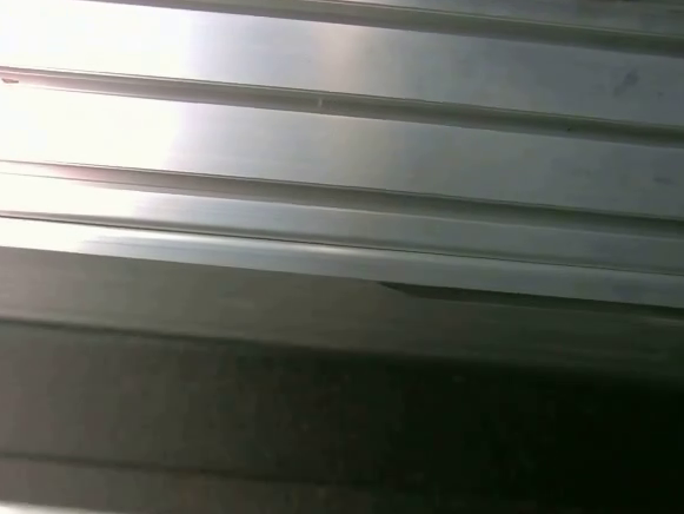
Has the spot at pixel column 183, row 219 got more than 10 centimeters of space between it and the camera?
Yes.
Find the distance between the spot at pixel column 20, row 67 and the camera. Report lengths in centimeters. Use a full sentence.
The distance between the lens and the spot at pixel column 20, row 67 is 20.2 centimeters.
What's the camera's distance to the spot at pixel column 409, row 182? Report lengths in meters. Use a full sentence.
Relative to the camera, the spot at pixel column 409, row 182 sits at a depth of 0.210 meters.
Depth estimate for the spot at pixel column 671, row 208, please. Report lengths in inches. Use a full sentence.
The spot at pixel column 671, row 208 has a depth from the camera of 8.4 inches.
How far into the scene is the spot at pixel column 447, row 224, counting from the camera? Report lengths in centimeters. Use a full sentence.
The z-distance from the camera to the spot at pixel column 447, row 224 is 21.1 centimeters.
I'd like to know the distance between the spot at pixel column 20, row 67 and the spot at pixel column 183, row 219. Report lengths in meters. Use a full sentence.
distance from the spot at pixel column 20, row 67 to the spot at pixel column 183, row 219 is roughly 0.098 meters
